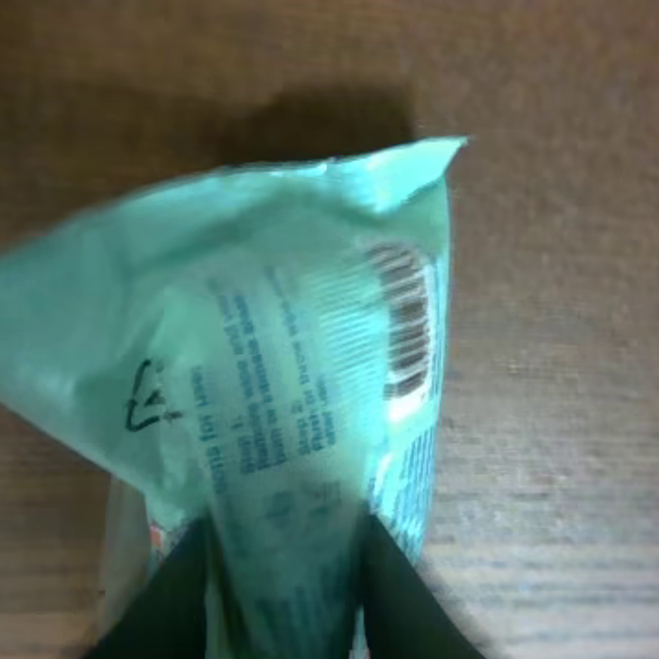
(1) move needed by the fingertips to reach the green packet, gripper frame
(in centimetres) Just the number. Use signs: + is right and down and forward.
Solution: (-0.9, -3.8, -0.1)
